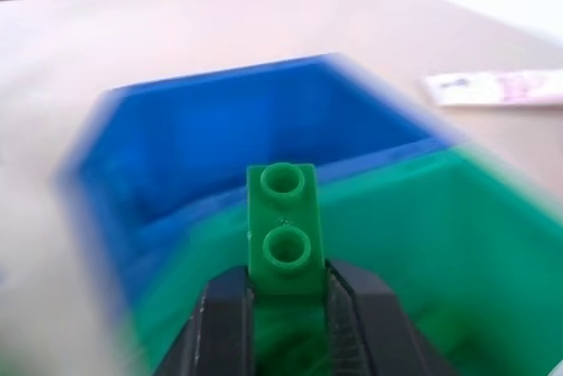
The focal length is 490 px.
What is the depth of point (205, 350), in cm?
6.5
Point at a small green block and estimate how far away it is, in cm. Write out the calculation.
Pixel: (283, 215)
Endpoints: (248, 231), (321, 230)
Size in pixels = sqrt((321 - 248)^2 + (231 - 230)^2) = 73 px
True size: about 1.5 cm
Distance = focal length * true size / size in pixels = 490 * 1.5 / 73 = 10.1 cm
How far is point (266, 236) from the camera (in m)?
0.097
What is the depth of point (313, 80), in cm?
31.4
